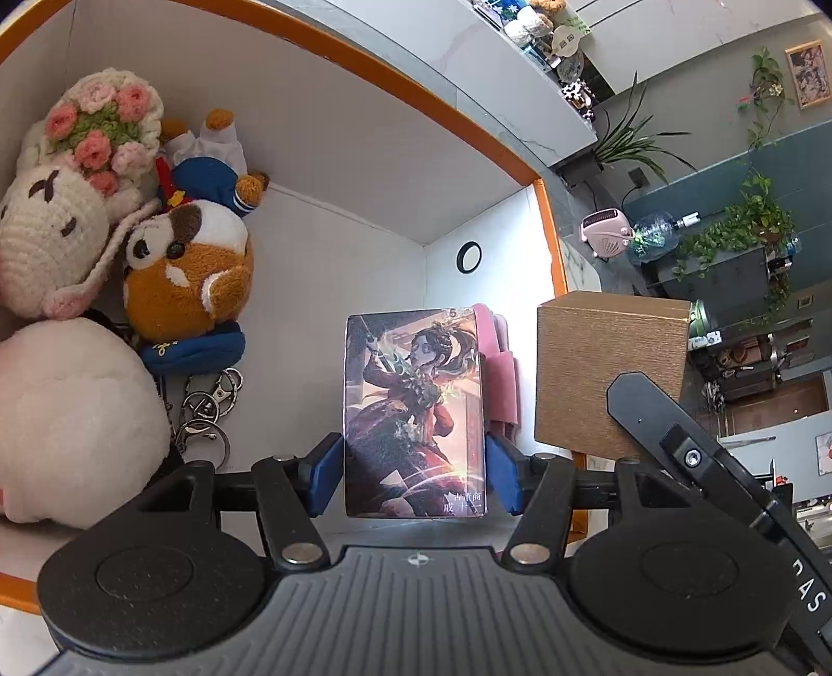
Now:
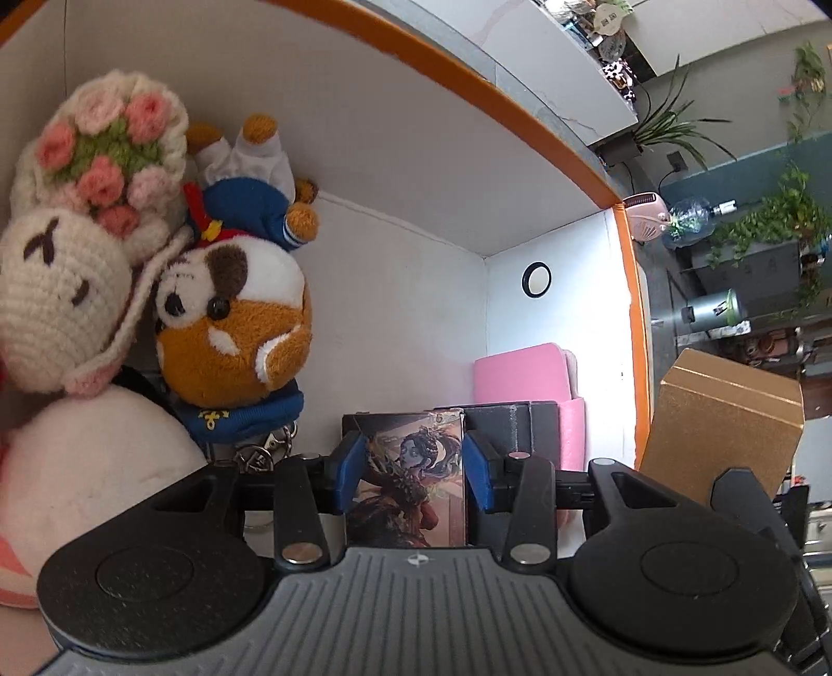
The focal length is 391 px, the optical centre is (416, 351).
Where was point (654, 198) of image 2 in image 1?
[615, 214]
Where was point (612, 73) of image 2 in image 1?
[571, 93]
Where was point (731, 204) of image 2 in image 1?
[694, 216]
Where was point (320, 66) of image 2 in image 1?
[267, 69]
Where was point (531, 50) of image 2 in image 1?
[491, 75]
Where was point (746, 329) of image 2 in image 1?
[718, 339]
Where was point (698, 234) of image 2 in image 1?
[662, 248]
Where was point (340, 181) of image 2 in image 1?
[287, 172]
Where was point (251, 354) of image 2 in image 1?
[198, 285]
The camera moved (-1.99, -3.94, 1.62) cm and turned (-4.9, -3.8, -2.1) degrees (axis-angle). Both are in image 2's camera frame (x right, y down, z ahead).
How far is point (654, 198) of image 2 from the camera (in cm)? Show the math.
Match in image 1: (615, 214)
Lens distortion: too large to triangulate
Estimated depth ≈ 142.3 cm
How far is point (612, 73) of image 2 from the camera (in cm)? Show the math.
Match in image 1: (571, 93)
Lens distortion: too large to triangulate
Estimated depth ≈ 114.7 cm
